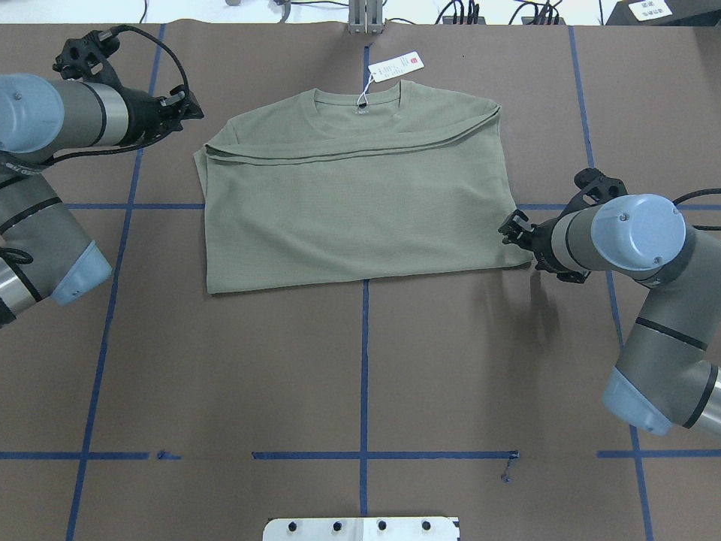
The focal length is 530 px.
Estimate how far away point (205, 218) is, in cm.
86.3
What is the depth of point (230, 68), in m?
0.995
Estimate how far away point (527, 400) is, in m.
0.789
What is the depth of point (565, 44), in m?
1.029
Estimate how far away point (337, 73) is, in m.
0.996
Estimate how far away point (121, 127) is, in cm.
63.7
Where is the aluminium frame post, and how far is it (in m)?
(365, 16), 0.992 m
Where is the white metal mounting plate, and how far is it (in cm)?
(405, 528), 70.9 cm
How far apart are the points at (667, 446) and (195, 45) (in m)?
1.069
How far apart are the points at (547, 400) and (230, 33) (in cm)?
88.5
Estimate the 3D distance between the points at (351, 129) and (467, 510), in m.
0.648
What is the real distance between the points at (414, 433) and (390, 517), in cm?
11.6
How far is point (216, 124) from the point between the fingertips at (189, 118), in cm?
12.9
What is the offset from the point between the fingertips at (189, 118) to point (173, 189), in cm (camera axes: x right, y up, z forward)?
-5.4, -10.1, 7.4
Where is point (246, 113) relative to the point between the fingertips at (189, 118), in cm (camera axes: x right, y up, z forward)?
5.7, 4.6, 13.1
